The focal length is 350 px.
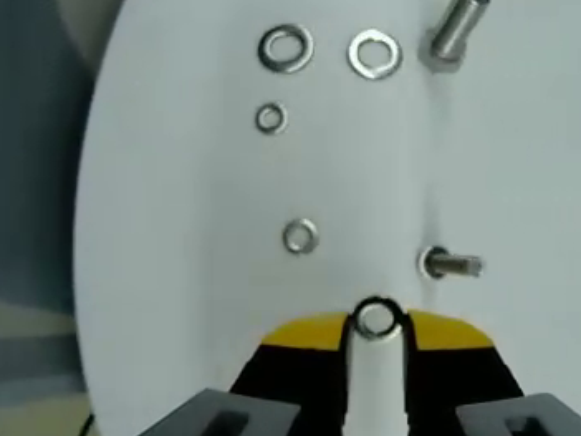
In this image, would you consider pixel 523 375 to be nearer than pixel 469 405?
No

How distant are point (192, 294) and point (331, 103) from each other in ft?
0.46

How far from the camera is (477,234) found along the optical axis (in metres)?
0.19

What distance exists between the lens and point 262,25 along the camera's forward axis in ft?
0.69

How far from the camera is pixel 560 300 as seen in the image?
177 millimetres

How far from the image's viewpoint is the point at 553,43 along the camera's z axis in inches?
7.40

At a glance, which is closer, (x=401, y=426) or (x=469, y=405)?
(x=469, y=405)

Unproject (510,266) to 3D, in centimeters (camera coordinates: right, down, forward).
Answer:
(13.1, 3.4, 18.3)

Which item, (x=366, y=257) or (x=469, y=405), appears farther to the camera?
(x=366, y=257)

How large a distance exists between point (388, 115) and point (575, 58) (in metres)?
0.17

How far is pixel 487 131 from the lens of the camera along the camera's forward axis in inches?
7.48

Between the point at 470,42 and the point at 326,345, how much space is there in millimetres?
216

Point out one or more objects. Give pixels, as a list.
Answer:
- held small washer (374, 322)

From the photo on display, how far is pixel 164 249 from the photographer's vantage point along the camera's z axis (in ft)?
0.67

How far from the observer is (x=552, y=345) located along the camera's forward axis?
176 millimetres

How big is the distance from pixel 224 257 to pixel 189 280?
27 millimetres

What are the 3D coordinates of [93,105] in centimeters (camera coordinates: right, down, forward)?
(-14.8, -7.3, 21.9)

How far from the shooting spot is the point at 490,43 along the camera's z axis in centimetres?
19.4
